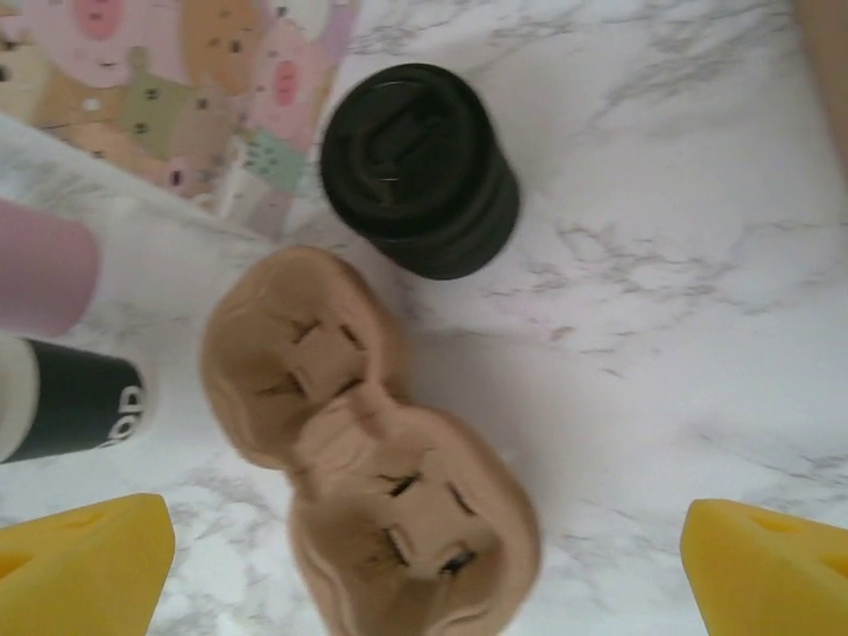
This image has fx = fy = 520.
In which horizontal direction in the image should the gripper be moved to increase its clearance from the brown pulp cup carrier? right
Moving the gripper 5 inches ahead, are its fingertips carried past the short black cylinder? no
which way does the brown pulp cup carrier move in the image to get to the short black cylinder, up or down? up
